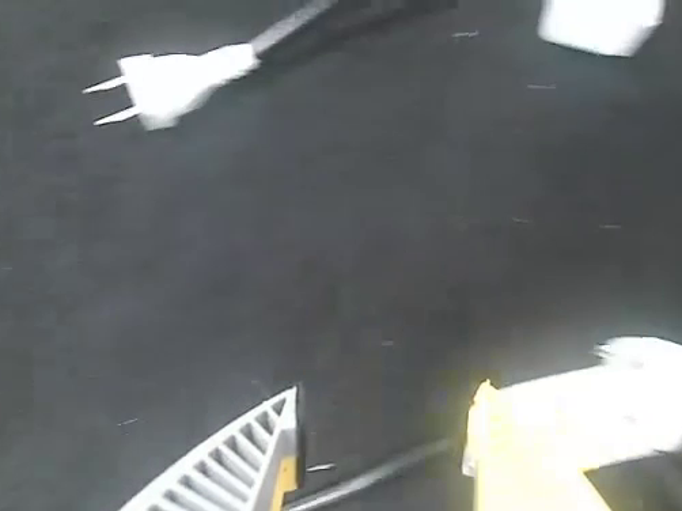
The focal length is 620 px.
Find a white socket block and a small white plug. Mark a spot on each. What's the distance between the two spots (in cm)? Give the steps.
White socket block: pixel (613, 27), depth ≈ 23.5 cm
Small white plug: pixel (171, 84), depth ≈ 23.9 cm
Difference across the image ≈ 16.9 cm
Depth difference = 23.9 - 23.5 = 0.4 cm
Distance = √(difference across the image² + depth difference²) = √(16.9² + 0.4²) = 16.9 cm
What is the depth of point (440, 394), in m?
0.223
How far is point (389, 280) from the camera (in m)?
0.228
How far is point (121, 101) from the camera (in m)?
0.239
